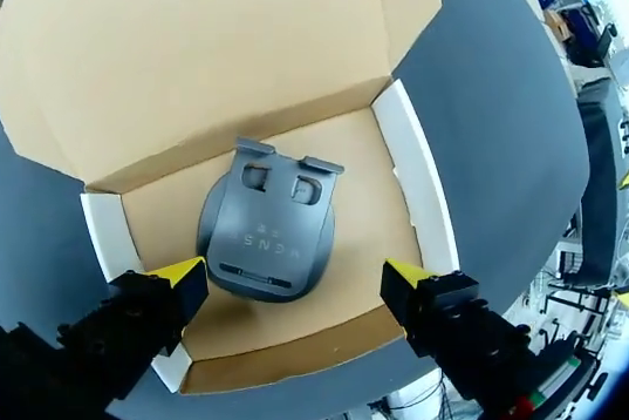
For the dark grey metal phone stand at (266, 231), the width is 8 cm.
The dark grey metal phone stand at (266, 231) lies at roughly 13 cm from the camera.
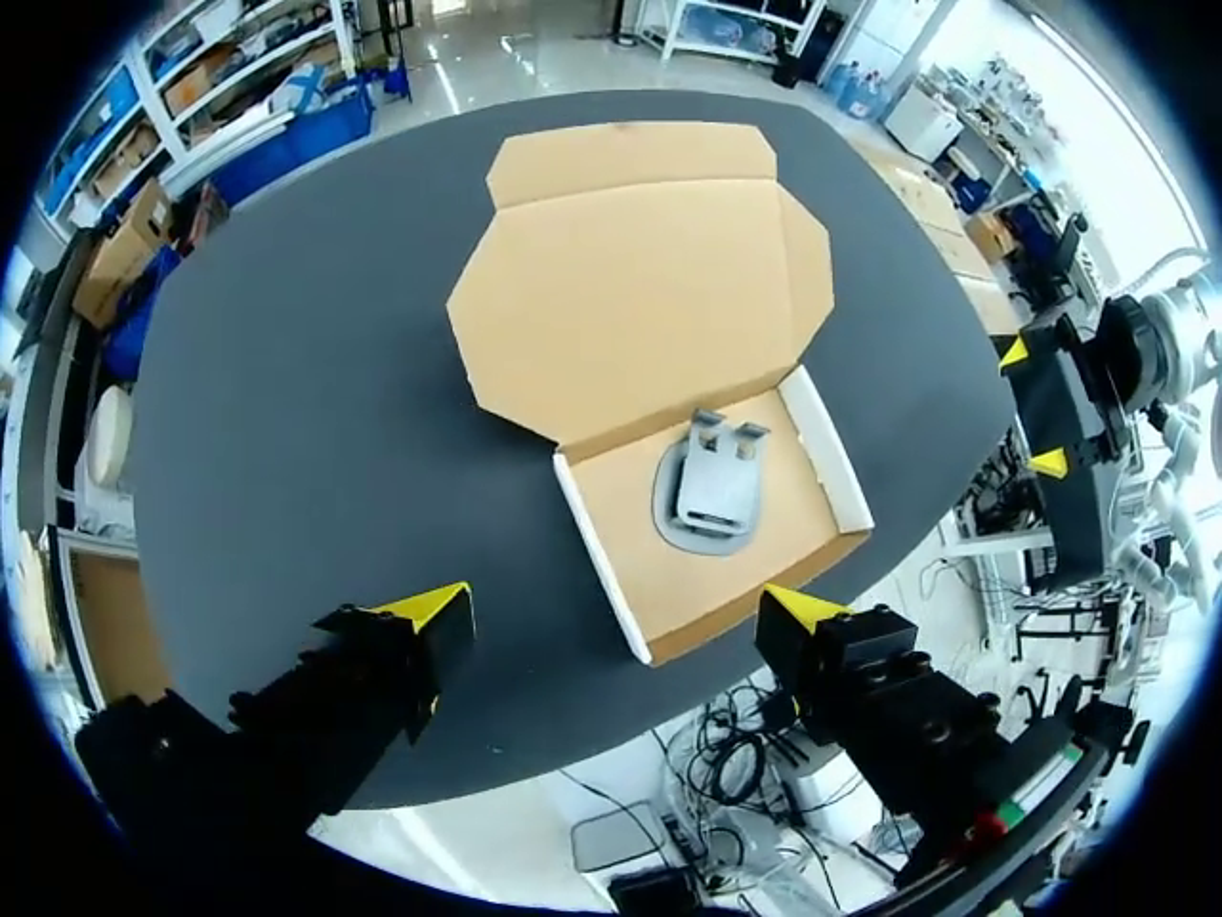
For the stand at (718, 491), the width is 8 cm.
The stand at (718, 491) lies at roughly 26 cm from the camera.
